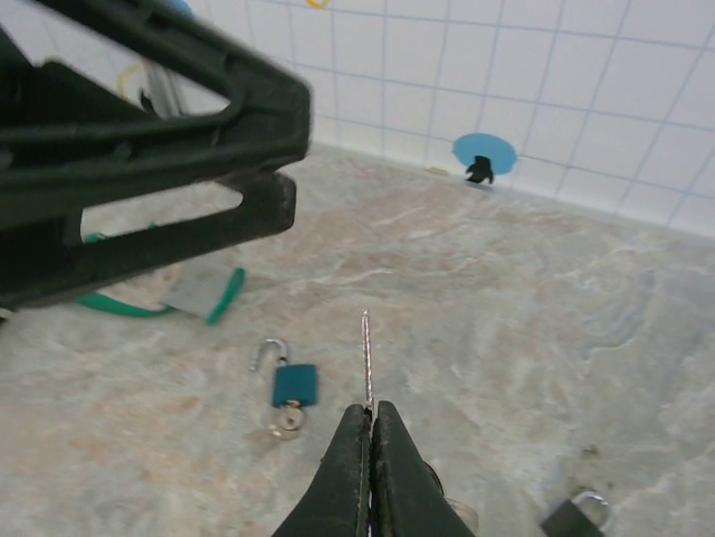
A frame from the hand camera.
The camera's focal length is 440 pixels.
Point to a blue padlock, then give the depth in metres.
(295, 383), 0.373 meters
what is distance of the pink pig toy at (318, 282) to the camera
can't see any pink pig toy
How far does the camera sit from the spot at pixel (151, 237)?
0.112 meters
From where this photo was taken, how far away is the spot at pixel (186, 455)?
0.344 meters
